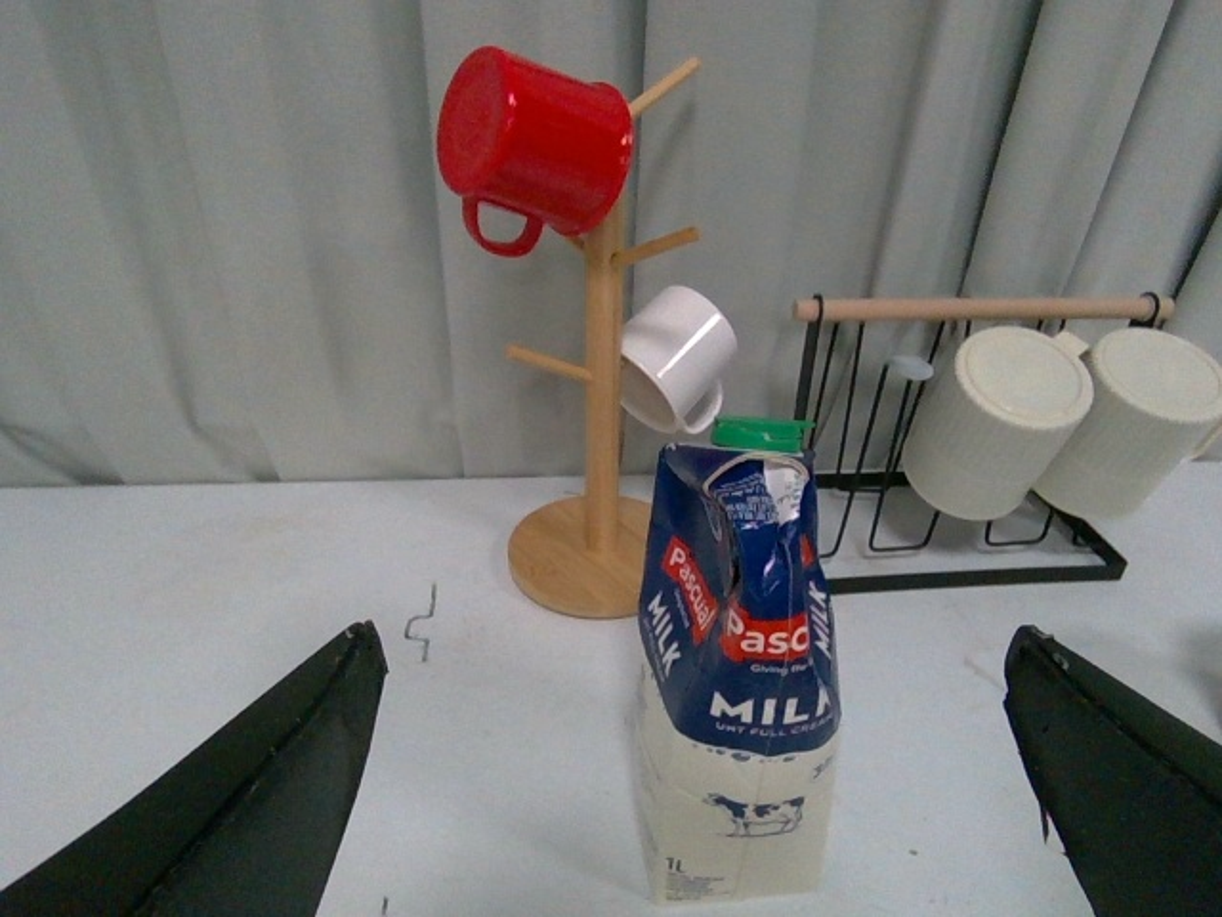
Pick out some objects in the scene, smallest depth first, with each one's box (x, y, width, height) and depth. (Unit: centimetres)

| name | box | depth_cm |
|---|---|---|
| blue white milk carton | [636, 445, 204, 457] | 24.7 |
| red mug | [437, 46, 197, 210] | 33.1 |
| white cup | [1035, 327, 187, 191] | 41.0 |
| white cup | [903, 327, 189, 193] | 41.2 |
| white cup | [621, 287, 116, 147] | 45.1 |
| wooden mug tree | [506, 57, 193, 562] | 50.4 |
| black metal dish rack | [794, 294, 378, 300] | 61.4 |

